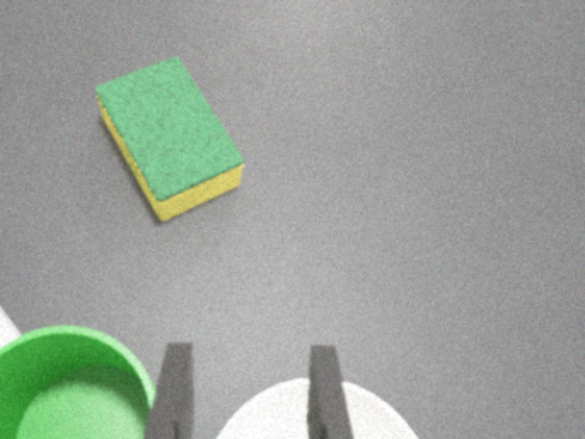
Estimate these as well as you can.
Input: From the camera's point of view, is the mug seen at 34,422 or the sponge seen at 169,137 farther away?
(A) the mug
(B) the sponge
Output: (B)
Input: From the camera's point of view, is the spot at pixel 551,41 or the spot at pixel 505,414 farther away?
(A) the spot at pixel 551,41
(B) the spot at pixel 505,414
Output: (A)
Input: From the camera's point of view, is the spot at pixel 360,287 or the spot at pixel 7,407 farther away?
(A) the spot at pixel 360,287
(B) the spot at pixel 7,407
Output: (A)
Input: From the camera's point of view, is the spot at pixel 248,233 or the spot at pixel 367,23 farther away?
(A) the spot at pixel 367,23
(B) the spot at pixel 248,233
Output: (A)
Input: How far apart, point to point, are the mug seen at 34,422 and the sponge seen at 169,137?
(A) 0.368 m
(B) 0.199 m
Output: (B)
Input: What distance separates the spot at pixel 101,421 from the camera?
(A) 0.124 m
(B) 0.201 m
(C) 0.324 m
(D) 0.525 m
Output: (C)
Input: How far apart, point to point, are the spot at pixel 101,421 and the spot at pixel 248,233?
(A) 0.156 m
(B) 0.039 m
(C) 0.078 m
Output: (A)
